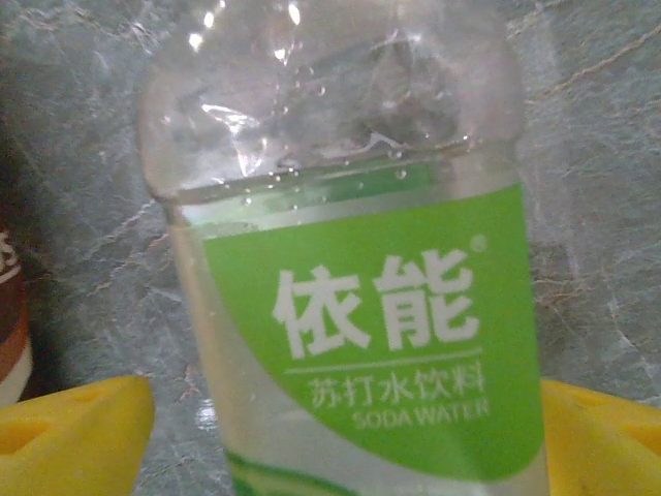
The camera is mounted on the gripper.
[request] Do you think the spot at pixel <462, 60> or the spot at pixel <622, 453> is closer to the camera?
[reply] The spot at pixel <622, 453>
[request] How far from the camera would you say the green-labelled bottle at <372, 341> is?
[reply] Approx. 6.1 centimetres
[request] Please report the distance between the lens and the spot at pixel <294, 231>.
[reply] Approx. 6.0 centimetres
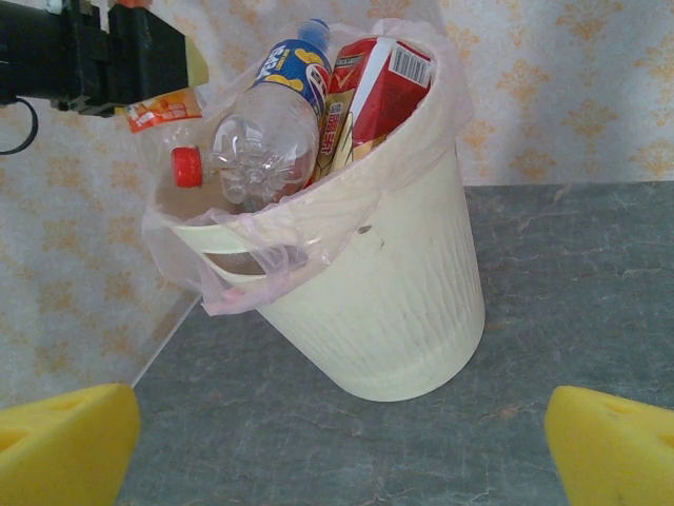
[request] Do you think the blue-labelled bottle at <270, 127> or the bin at <390, 306> is closer to the camera?
[reply] The blue-labelled bottle
[request] How far from the camera would you say the red carton at <379, 84> is?
[reply] Approx. 27.4 centimetres
[request] Please report the distance between the lens and the spot at pixel <617, 464>.
[reply] Approx. 7.1 centimetres
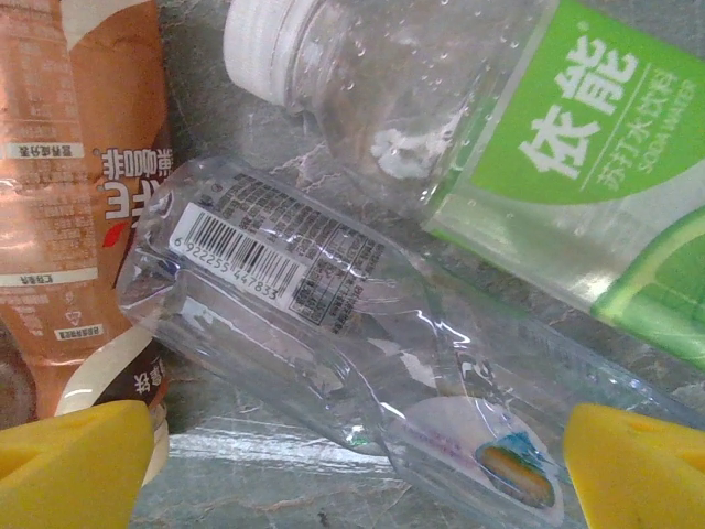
[request] Do you think the green-label bottle at <595, 142> or the brown-label bottle at <76, 198> is closer to the camera?
[reply] The green-label bottle
[request] How far from the camera would you say the spot at pixel <75, 317> is?
[reply] Approx. 11.3 centimetres
[request] Please report the distance between the lens and the spot at pixel <464, 472>.
[reply] Approx. 10.1 centimetres
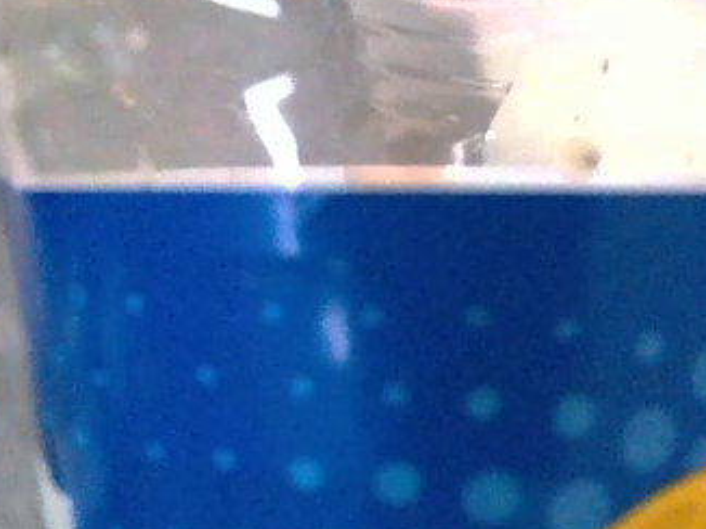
[request] Do you think the spot at pixel <14, 462> or the spot at pixel <252, 486> is closer to the camera?
[reply] The spot at pixel <252, 486>
[request] How far from the camera would you say the spot at pixel <354, 369> is?
[reply] Approx. 4.4 centimetres
[request] Please report the distance between the lens and the spot at pixel <338, 369>.
[reply] Approx. 4.4 centimetres
